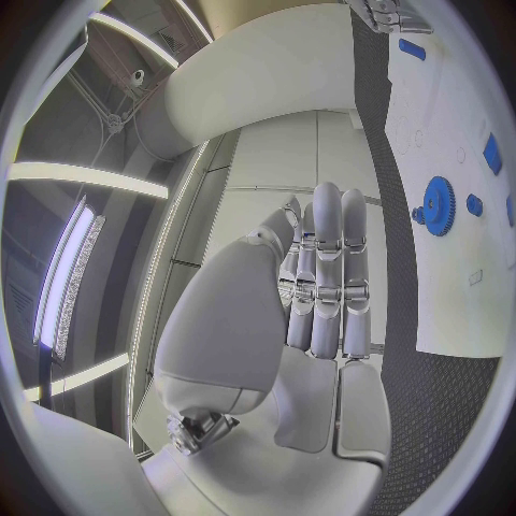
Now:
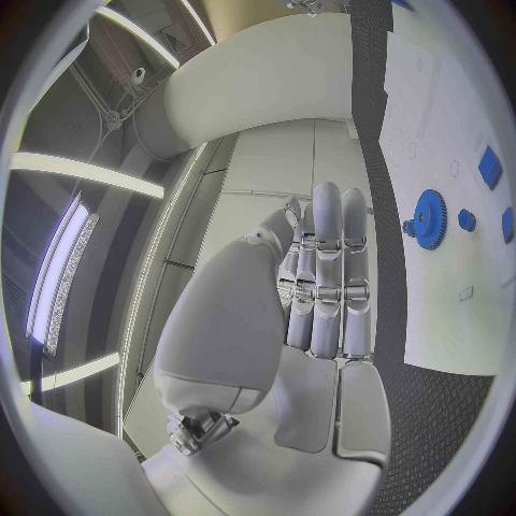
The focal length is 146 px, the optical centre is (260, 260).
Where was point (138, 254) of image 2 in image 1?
[144, 255]
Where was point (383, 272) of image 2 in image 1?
[392, 261]
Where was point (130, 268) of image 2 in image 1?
[137, 269]
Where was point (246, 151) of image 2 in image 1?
[249, 146]
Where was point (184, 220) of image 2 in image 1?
[189, 219]
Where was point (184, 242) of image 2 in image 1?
[190, 241]
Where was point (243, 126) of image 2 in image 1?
[245, 121]
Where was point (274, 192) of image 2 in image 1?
[279, 187]
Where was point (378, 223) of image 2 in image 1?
[387, 211]
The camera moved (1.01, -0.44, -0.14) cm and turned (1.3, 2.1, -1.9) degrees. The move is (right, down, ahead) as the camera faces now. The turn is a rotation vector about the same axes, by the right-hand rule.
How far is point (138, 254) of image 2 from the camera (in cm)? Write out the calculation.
Match in image 1: (144, 255)
Lens distortion: too large to triangulate
Depth ≈ 119.9 cm
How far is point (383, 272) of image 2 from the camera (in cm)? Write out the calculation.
Match in image 1: (392, 261)
Lens distortion: too large to triangulate
Depth ≈ 26.3 cm
